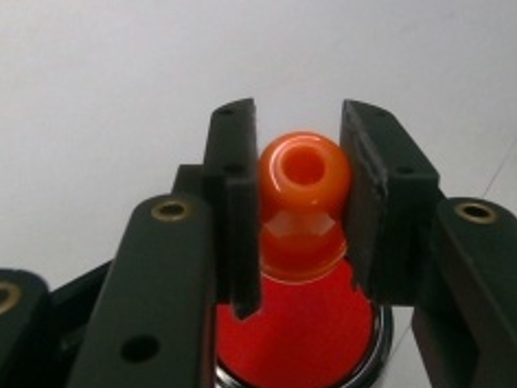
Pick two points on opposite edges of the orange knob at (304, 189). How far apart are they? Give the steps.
Physical span ~ 3.2 cm
Opposite edges: (304, 132), (304, 281)
Span in pixels = 281 - 132 = 149 px
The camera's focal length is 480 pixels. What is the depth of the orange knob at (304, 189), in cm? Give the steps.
Distance = focal length * physical span / span in pixels = 480 * 3.2 / 149 = 10.3 cm
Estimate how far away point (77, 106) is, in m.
0.230
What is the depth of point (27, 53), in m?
0.255
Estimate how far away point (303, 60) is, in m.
0.262
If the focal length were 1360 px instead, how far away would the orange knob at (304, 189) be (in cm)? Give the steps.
Distance = focal length * physical span / span in pixels = 1360 * 3.2 / 149 = 29.2 cm
